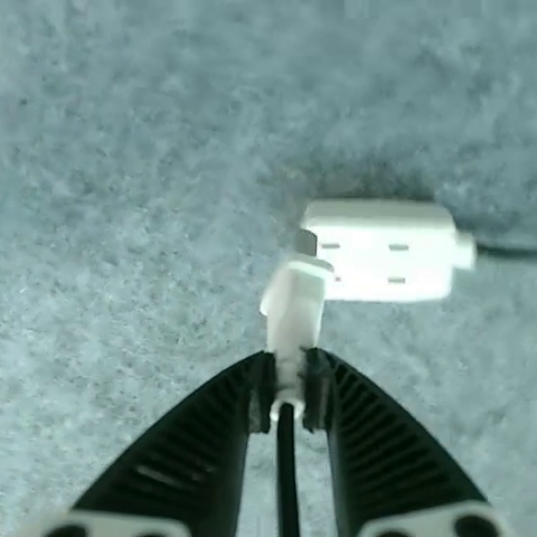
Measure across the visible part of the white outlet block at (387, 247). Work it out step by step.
Real size ≈ 3.4 cm
Edges: (386, 301), (389, 200)
Size in the image = √((389 − 386)² + (301 − 200)²) = 101 px
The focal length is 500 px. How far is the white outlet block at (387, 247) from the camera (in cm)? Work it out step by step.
Distance from the camera = focal length × real size ÷ size in the image = 500 × 3.4 ÷ 101 = 16.8 cm
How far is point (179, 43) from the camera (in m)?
0.16
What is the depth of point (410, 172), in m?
0.17
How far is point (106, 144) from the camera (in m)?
0.17
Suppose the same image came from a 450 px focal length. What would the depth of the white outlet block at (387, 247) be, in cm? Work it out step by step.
Distance from the camera = focal length × real size ÷ size in the image = 450 × 3.4 ÷ 101 = 15.1 cm
